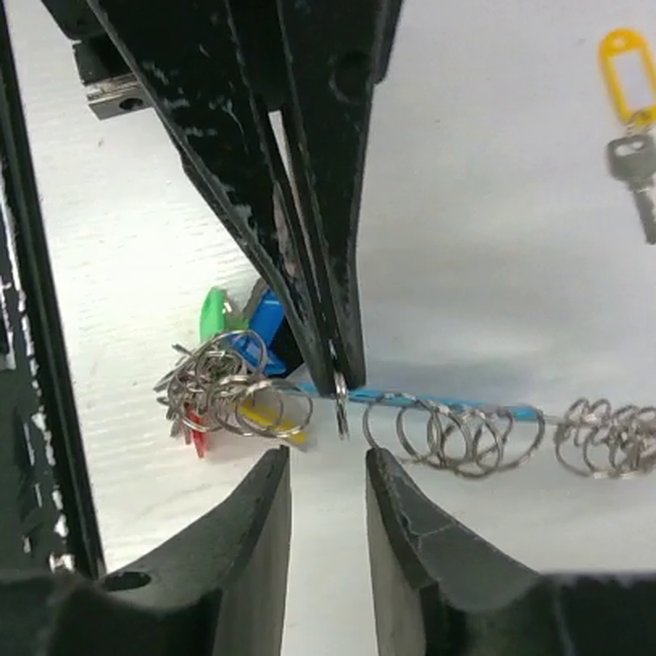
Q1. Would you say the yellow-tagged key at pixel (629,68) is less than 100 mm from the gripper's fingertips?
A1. no

